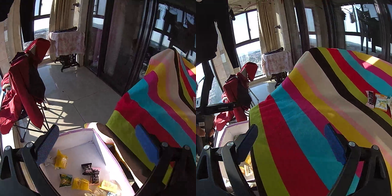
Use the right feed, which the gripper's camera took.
- I'm wondering how far the striped cloth at [306, 120] is from point [271, 58].
- about 160.8cm
- Is point [332, 104] or is the striped cloth at [306, 120] the farther one from the camera?
- point [332, 104]
- State how much farther from the camera point [271, 58] is than point [341, 74].
- about 123.1cm
- which of point [251, 68] and point [249, 173] does the camera see from farther away
- point [251, 68]
- What distance separates point [303, 129] from the camera?
- about 23.8cm
- What's the camera's distance to point [294, 138]?
- about 21.9cm
